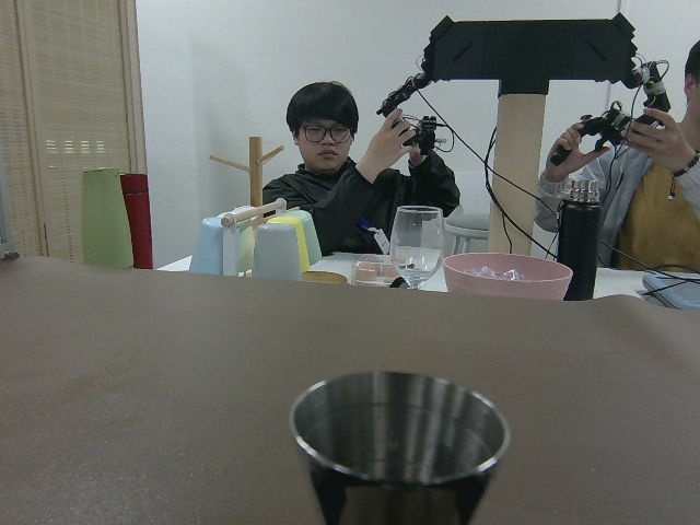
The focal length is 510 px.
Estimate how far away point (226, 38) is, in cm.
245.1
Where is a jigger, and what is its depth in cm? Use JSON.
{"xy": [401, 448], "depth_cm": 18.5}
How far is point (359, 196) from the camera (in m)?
1.29
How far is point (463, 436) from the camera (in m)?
0.18
